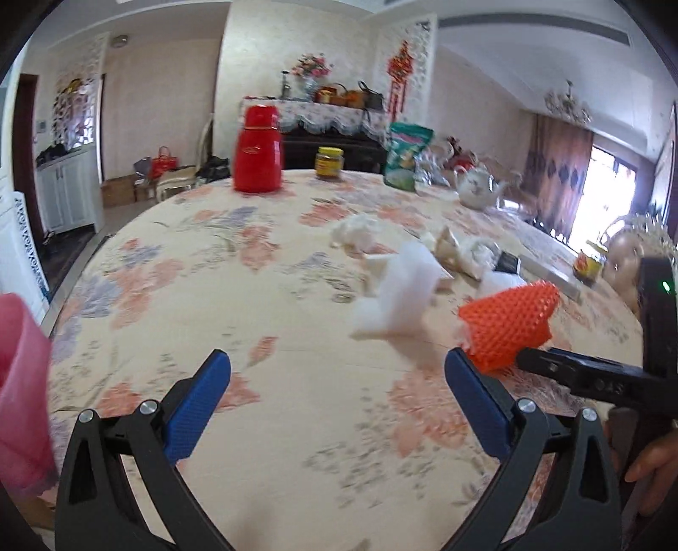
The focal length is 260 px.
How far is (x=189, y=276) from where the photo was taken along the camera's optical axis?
290 millimetres

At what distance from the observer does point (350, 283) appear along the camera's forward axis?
1.064 feet

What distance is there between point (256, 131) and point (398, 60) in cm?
263.8

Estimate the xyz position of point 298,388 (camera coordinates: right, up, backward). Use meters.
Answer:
(-0.030, -0.084, -0.187)

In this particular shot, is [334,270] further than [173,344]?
Yes

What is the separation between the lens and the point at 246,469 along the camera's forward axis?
0.125m

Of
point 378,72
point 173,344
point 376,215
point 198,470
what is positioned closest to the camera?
point 198,470

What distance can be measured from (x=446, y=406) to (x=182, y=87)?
428.2 centimetres

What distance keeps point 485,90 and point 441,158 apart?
1.925 metres

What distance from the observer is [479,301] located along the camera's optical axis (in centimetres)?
22.4

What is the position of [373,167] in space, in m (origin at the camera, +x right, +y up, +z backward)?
(0.399, 1.238, -2.696)

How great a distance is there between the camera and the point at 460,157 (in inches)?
134.22

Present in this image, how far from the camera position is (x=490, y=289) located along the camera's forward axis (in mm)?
297

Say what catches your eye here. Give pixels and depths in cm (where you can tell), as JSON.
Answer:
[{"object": "red thermos", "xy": [258, 148], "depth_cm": 58.1}, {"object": "orange foam net sleeve", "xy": [508, 321]}, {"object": "green bag", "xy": [406, 156], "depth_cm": 80.3}, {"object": "yellow-lidded jar", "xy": [328, 163], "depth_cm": 79.8}, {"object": "white teapot", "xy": [479, 186], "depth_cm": 76.5}]

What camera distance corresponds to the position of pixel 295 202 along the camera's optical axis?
585mm

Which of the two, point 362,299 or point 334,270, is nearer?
point 362,299

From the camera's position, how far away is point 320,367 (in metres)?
0.208

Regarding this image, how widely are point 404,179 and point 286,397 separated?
0.831 meters
